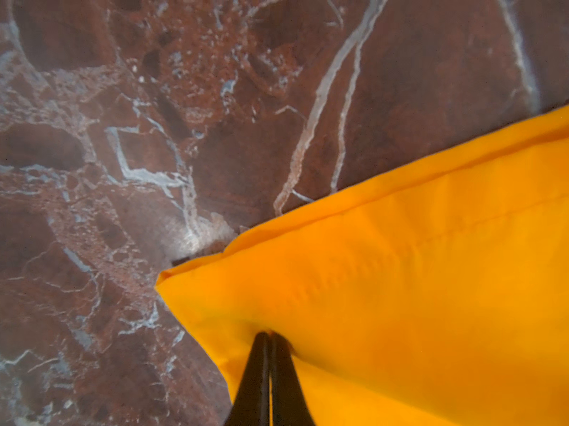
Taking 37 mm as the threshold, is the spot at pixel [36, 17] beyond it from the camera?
Yes

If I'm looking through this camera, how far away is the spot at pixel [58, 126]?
85 mm

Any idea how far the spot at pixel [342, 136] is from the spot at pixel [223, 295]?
70 mm

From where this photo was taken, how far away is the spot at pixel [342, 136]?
84 mm

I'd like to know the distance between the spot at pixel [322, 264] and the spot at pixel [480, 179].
59 mm

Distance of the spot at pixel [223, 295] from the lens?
92 mm

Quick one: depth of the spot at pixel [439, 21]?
77 mm

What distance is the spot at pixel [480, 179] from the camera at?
82 mm

